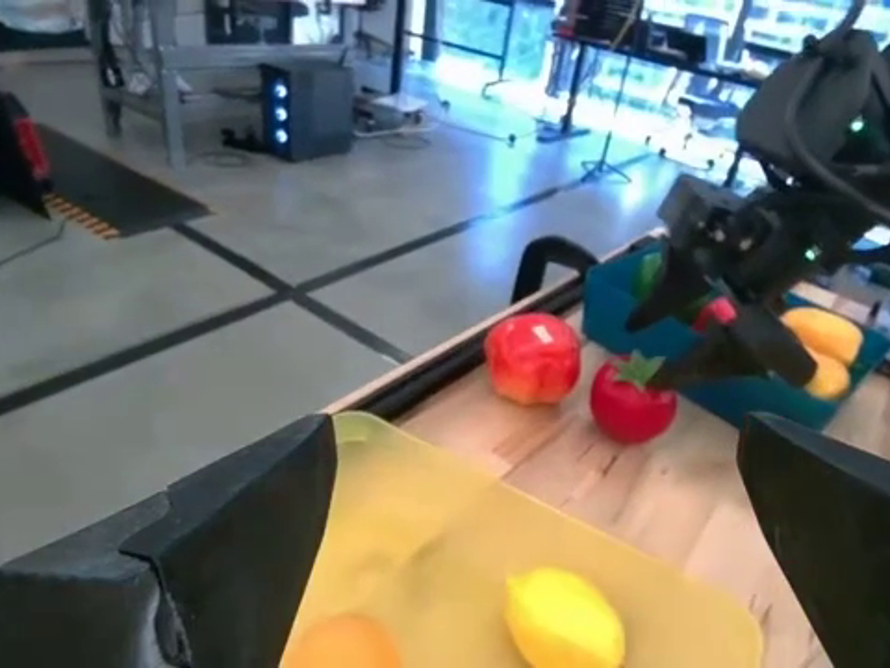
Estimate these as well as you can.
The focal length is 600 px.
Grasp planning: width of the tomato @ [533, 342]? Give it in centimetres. Roughly 7.5 centimetres.
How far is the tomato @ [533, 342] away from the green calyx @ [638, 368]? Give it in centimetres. roughly 8.4 centimetres
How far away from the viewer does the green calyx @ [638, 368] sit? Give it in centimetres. Close to 46.3 centimetres.
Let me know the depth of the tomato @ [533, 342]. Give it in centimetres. The tomato @ [533, 342] sits about 47.9 centimetres away.
